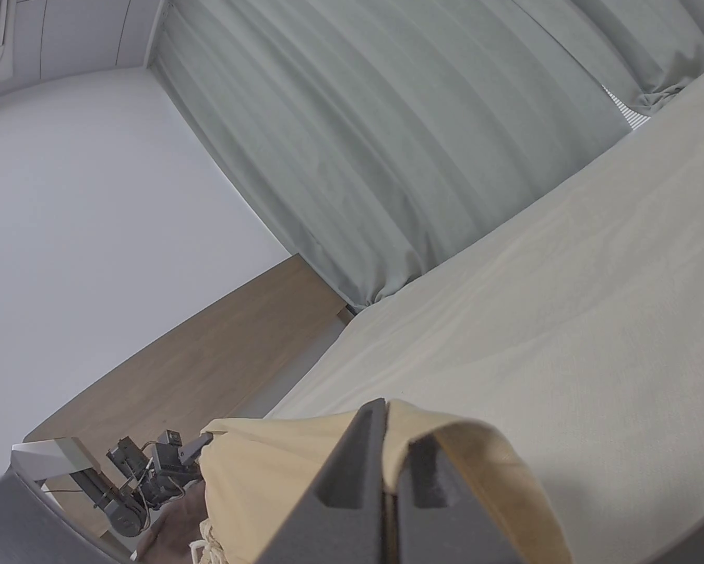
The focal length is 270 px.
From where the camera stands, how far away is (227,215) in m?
1.428

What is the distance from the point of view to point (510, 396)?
23.3cm

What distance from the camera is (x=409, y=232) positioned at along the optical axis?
42.90 inches

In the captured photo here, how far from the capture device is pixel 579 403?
0.525 ft

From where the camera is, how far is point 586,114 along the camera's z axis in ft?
1.764

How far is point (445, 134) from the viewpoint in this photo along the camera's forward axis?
0.817 m

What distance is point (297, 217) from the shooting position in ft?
4.548

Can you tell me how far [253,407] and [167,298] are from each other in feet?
1.934

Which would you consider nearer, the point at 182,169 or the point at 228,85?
the point at 228,85

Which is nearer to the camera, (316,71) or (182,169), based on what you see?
(316,71)

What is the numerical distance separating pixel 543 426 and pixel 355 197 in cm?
109.4

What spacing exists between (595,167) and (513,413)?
74.2 cm

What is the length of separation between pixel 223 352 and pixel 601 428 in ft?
3.808

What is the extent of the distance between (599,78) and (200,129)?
1.992m

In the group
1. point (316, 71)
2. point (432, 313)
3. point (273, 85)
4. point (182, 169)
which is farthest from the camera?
point (182, 169)

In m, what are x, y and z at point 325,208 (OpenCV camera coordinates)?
(-0.131, -0.349, 1.266)

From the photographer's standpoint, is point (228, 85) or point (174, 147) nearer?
point (228, 85)

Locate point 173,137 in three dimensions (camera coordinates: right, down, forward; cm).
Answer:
(-115.7, -88.0, 142.5)

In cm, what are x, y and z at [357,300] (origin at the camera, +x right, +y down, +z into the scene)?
(2.9, 9.7, 142.0)

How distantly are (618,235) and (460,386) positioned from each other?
1.003ft

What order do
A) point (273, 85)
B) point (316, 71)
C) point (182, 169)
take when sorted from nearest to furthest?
point (316, 71)
point (273, 85)
point (182, 169)

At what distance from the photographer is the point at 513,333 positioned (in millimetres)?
314

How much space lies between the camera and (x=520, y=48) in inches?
21.40
